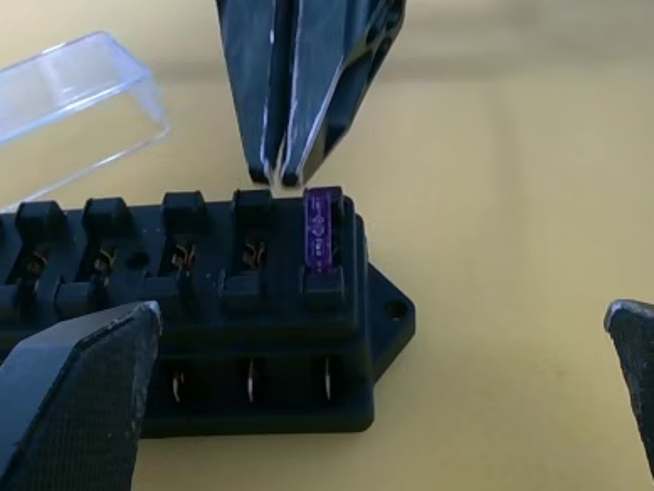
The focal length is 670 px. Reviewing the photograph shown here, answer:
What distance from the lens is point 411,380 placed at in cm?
15.2

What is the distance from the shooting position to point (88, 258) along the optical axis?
14.5cm

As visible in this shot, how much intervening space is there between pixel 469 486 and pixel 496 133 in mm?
117

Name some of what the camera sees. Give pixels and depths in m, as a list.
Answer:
- black fuse box (229, 322): 0.128 m

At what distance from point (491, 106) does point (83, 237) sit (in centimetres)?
13.8

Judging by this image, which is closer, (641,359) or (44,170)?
(641,359)

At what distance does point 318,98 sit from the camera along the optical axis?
0.336 feet

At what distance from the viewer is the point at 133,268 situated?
0.142 metres

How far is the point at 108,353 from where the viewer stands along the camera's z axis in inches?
3.27

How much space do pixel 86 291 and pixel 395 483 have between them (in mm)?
75

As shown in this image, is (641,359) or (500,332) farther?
(500,332)

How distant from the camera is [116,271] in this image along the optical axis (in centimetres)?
13.9

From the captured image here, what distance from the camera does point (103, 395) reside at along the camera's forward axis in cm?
8.1

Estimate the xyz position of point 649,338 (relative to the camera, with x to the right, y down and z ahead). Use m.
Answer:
(0.045, 0.013, 0.091)

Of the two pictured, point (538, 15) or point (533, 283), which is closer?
point (533, 283)

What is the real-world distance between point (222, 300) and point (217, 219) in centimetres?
2.6

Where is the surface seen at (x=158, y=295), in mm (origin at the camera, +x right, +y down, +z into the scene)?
(-33, 10, 129)

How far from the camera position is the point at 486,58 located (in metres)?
0.238
